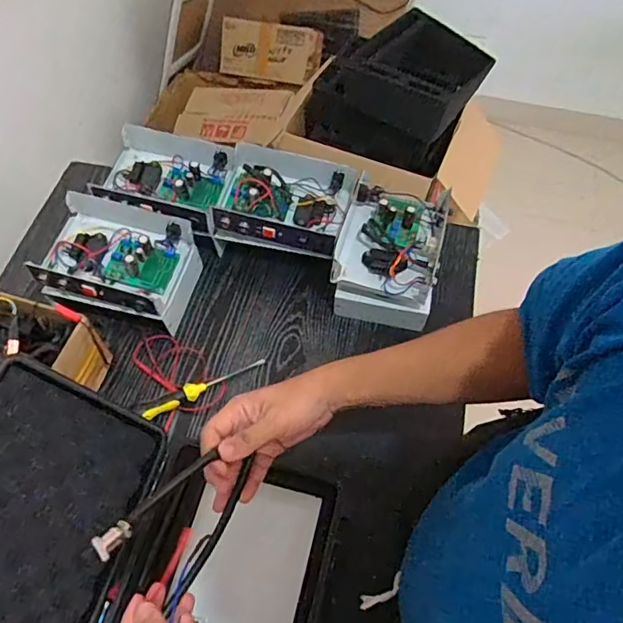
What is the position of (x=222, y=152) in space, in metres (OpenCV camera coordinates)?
(-0.150, -0.268, 0.896)

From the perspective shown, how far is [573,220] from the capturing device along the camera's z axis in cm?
213.2

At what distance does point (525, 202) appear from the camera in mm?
2115

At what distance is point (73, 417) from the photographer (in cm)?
56.9

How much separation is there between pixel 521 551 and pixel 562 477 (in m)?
0.06

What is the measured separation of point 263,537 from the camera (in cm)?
63.1

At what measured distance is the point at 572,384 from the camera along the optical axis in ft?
1.13

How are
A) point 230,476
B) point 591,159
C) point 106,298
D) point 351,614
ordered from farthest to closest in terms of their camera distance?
point 591,159, point 106,298, point 351,614, point 230,476

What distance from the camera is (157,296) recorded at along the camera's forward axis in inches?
30.02

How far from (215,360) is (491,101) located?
1.76 metres

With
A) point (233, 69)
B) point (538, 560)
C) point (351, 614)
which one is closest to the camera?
point (538, 560)

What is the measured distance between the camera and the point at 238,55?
1.83 m

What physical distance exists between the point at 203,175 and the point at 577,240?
1.78m

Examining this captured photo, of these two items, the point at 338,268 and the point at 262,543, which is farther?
the point at 338,268

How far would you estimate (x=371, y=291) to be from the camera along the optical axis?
2.592 feet

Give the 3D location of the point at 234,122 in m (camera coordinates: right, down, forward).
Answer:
(-0.241, -0.592, 1.662)

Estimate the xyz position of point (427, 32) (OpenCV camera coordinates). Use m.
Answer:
(0.223, -0.536, 1.032)

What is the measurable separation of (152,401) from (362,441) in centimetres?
30.3

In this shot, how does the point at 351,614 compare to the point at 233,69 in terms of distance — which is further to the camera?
the point at 233,69

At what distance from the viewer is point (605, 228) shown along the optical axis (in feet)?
6.96

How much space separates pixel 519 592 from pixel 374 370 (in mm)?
237

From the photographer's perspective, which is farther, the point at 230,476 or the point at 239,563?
the point at 239,563
